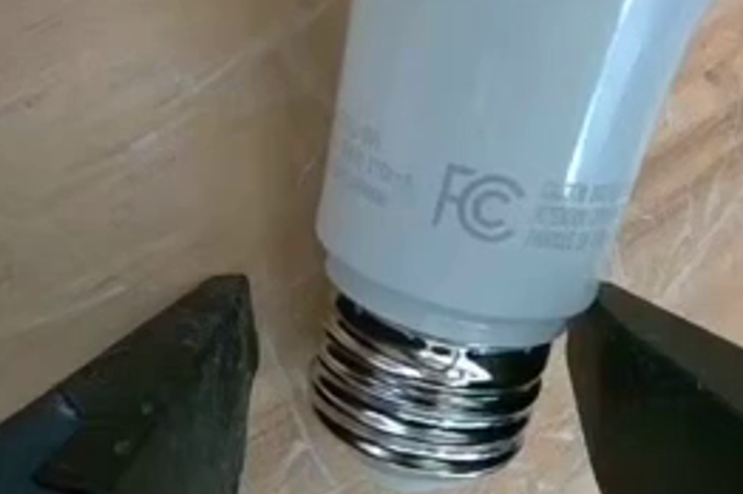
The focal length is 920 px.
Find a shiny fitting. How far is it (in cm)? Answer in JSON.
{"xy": [423, 401], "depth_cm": 9.8}
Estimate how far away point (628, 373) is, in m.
0.086
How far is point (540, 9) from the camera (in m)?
0.087
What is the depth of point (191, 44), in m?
0.105
